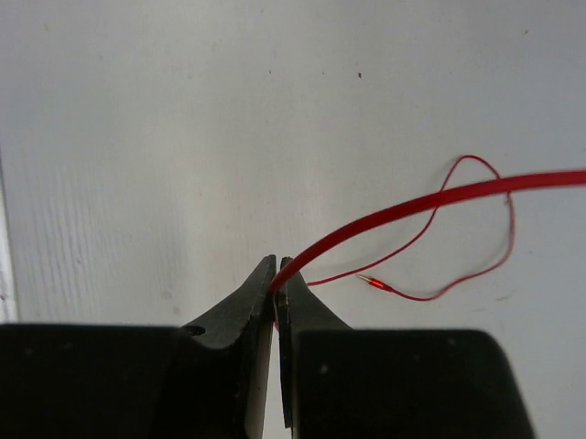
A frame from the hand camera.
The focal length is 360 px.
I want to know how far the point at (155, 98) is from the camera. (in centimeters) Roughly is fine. 28 cm
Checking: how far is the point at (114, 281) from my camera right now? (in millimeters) 272 mm
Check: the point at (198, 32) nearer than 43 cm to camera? Yes
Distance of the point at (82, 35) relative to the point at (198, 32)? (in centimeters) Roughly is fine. 8 cm
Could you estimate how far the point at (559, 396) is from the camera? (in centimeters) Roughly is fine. 45 cm
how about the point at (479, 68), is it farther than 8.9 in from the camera Yes
